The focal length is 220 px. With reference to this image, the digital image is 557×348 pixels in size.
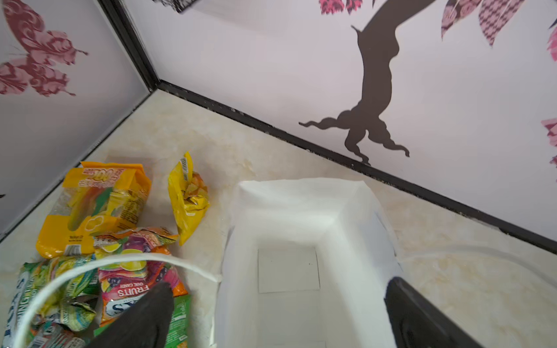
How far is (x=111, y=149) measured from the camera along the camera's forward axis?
52.5cm

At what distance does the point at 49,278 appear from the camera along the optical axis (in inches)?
13.95

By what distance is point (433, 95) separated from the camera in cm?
37.1

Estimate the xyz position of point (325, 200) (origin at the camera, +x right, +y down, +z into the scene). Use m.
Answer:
(0.051, 0.026, 0.240)

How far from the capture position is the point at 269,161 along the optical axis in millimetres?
520

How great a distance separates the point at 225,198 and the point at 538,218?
0.66 metres

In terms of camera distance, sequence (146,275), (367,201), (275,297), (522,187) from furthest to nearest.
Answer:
1. (522,187)
2. (275,297)
3. (146,275)
4. (367,201)

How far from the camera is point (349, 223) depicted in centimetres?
25.4

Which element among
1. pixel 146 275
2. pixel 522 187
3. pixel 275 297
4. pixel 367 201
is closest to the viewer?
pixel 367 201

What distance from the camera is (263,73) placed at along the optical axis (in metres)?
0.48

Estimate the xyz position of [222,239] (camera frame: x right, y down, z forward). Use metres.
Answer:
(-0.109, 0.119, 0.437)

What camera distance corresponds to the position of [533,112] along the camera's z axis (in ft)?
1.08

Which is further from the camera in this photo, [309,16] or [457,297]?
[457,297]

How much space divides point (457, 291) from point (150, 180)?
641 millimetres

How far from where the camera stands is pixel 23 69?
0.41m

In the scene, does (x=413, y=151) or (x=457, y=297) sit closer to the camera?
(x=457, y=297)

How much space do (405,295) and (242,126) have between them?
1.730 feet

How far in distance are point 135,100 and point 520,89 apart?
33.14 inches

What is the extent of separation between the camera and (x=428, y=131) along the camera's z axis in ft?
1.39

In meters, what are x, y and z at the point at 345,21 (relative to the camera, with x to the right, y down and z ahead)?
(0.106, -0.225, 0.337)

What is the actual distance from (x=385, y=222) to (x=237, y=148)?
40.6 cm

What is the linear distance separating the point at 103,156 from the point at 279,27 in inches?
18.80

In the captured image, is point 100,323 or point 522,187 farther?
point 522,187
